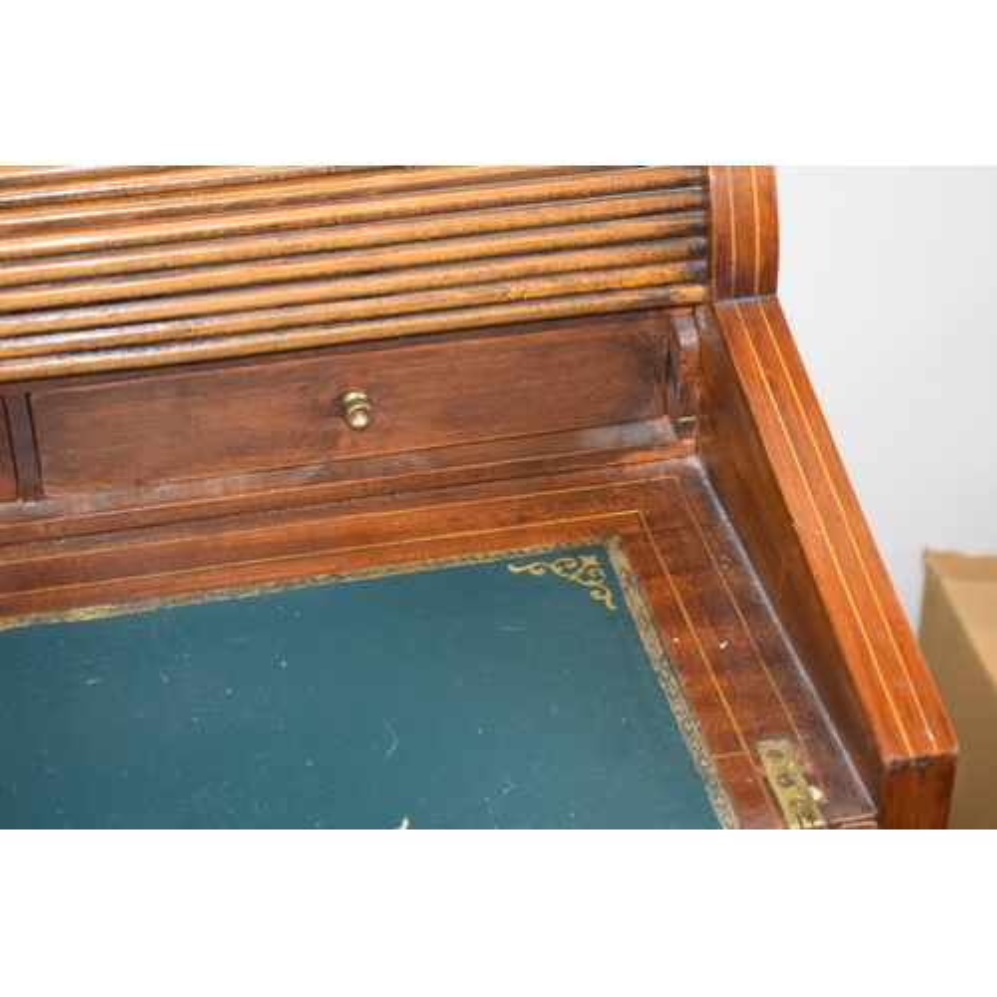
From where the picture was taken, the walnut veneer panel at [312, 409] is about 45 inches away.
The real-world distance between the spot at [22, 597] and the walnut veneer panel at [312, 409] is approximately 7 inches.
The camera is separated from the spot at [194, 567] by 44 inches.
The distance between the lens and the spot at [22, 597] is 43 inches.
The estimated distance from the spot at [116, 708] to the spot at [194, 567] is 4 inches.
Looking through the camera, the spot at [116, 708] is about 41 inches away.
Measured from the camera, the spot at [714, 487] is 45 inches away.
